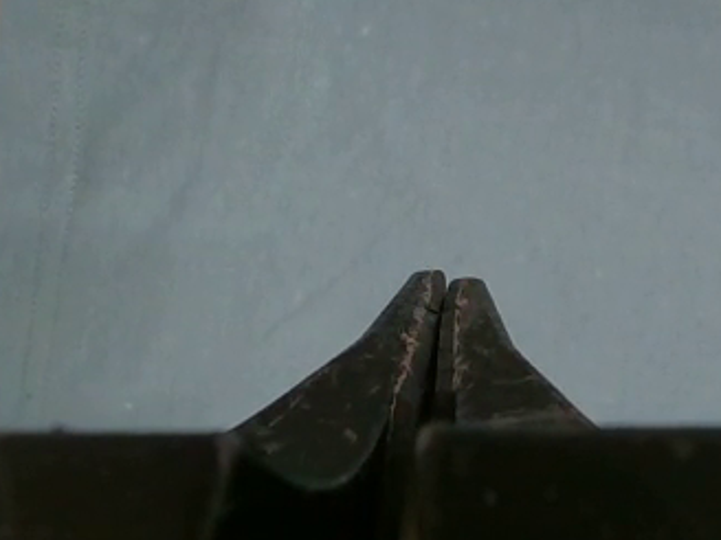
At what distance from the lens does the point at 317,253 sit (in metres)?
0.292

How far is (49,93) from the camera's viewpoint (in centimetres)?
25.9

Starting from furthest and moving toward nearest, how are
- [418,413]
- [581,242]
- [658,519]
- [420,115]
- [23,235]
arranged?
[581,242] → [420,115] → [23,235] → [418,413] → [658,519]

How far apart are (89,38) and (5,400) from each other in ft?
0.362

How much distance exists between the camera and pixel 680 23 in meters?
0.311

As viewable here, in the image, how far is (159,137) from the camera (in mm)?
270

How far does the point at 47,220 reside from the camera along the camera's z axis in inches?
10.50

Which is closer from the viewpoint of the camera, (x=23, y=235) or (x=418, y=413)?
(x=418, y=413)

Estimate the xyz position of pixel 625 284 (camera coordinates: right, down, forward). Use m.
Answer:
(0.104, 0.006, 0.329)

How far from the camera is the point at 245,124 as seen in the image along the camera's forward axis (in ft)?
0.904

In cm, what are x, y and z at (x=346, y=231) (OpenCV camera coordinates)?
(-0.4, -1.3, 29.3)

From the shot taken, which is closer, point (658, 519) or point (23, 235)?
point (658, 519)

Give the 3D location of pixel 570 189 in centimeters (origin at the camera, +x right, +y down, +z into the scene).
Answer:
(7.8, -3.0, 31.3)

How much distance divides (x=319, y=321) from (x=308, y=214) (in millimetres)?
37

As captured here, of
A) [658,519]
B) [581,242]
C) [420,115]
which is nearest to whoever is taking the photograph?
[658,519]

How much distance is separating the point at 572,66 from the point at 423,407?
0.783ft

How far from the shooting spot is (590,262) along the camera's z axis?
0.323 m

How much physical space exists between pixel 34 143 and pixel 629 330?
22.2cm

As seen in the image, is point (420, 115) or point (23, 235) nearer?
point (23, 235)

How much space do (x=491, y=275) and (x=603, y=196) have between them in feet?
0.176

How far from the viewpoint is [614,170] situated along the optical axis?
1.039ft

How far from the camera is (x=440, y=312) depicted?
4.84 inches

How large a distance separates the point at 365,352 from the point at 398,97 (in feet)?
0.630
